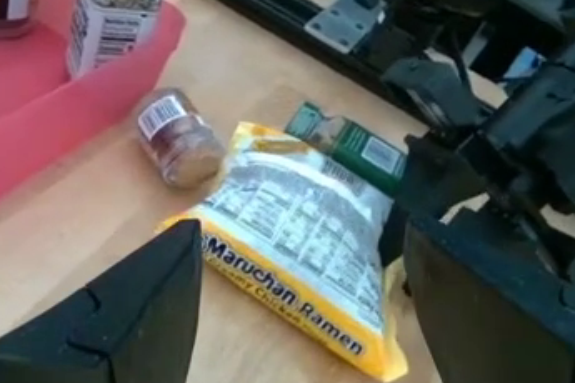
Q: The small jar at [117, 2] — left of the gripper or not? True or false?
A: True.
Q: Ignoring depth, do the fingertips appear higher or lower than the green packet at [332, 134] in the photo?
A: Lower.
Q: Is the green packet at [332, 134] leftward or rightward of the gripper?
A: right
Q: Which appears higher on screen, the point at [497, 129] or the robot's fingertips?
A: The point at [497, 129].
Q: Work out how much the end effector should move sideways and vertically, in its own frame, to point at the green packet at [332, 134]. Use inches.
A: right by 1.8, down by 2.6
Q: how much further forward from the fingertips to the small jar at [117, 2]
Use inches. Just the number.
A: 9.1
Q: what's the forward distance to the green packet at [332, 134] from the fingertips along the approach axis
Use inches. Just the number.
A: 9.8
